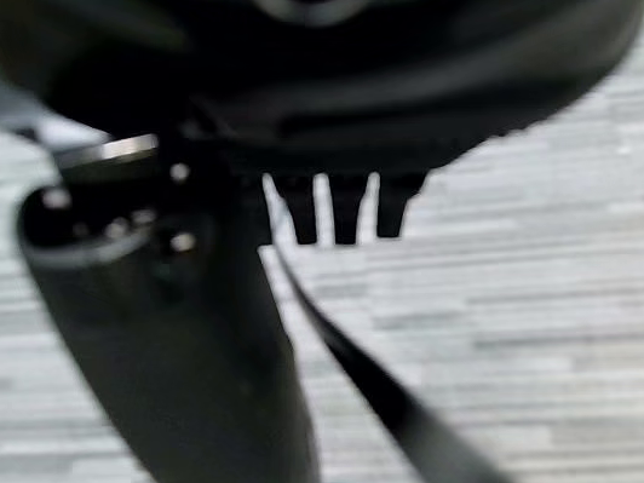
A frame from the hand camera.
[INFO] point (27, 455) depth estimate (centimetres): 67.0
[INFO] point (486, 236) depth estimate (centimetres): 68.2
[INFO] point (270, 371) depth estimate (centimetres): 7.8
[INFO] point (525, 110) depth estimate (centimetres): 5.5
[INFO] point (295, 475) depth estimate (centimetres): 9.5
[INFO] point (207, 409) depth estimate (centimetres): 7.4
